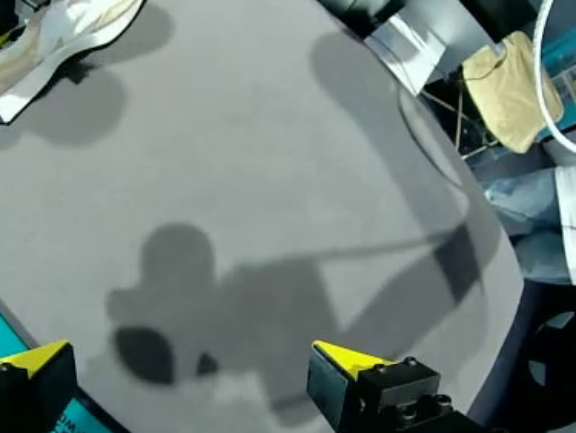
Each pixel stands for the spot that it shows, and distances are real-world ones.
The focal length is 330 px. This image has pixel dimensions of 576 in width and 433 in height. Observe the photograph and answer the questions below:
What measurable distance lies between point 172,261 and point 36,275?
14.1 cm

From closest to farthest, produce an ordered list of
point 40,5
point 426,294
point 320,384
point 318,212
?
point 320,384 → point 40,5 → point 318,212 → point 426,294

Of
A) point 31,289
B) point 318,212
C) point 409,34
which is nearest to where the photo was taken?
point 31,289

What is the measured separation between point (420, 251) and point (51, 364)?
0.437 meters

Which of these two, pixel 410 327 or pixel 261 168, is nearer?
pixel 261 168

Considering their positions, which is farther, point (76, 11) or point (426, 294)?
point (426, 294)

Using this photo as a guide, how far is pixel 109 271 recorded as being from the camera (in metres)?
0.272

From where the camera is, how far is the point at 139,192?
297mm

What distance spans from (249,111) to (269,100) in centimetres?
3.2

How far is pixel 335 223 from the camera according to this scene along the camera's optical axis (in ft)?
1.235

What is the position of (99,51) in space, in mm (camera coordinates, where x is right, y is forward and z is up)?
(-213, 306, 206)

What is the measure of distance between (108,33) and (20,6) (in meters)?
0.123

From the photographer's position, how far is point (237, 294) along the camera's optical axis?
318 mm

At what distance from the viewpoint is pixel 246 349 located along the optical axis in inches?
12.22

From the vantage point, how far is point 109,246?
0.907 feet

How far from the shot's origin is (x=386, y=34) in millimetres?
834

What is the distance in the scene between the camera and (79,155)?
27.9 centimetres

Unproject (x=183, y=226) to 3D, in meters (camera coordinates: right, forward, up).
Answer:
(-0.102, 0.309, -0.010)

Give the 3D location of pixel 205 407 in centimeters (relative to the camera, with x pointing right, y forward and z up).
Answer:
(-7.5, 28.2, -19.5)

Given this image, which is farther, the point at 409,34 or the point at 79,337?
the point at 409,34

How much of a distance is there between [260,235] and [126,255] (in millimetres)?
137

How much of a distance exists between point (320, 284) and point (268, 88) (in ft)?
0.784

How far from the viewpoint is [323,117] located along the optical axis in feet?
1.312
